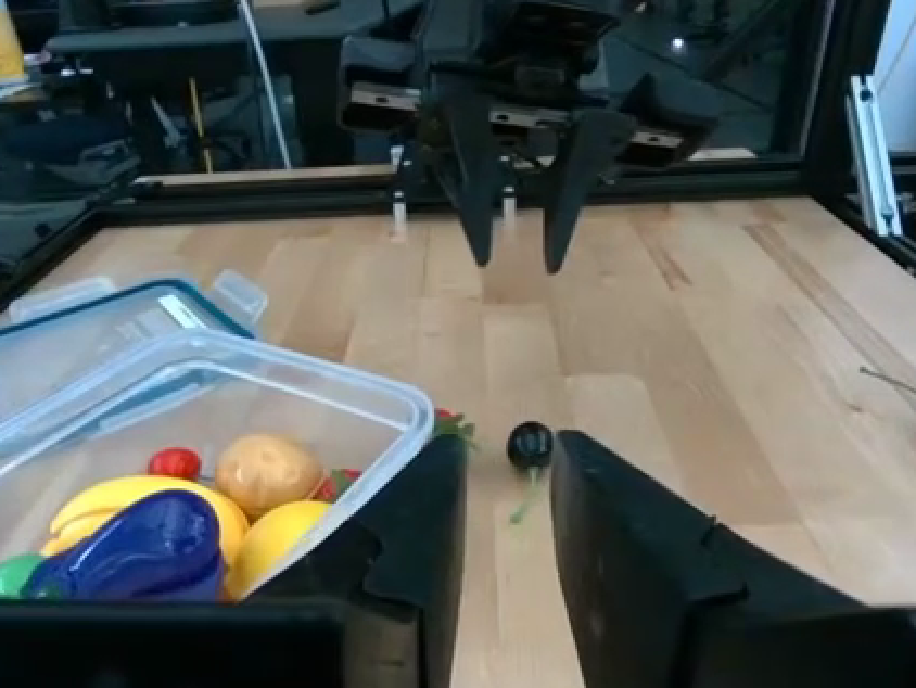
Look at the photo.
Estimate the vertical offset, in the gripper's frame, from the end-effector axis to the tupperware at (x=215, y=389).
Down: 11.4 centimetres
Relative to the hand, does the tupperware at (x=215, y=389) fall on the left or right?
Left
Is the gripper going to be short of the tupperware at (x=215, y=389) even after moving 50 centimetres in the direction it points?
No
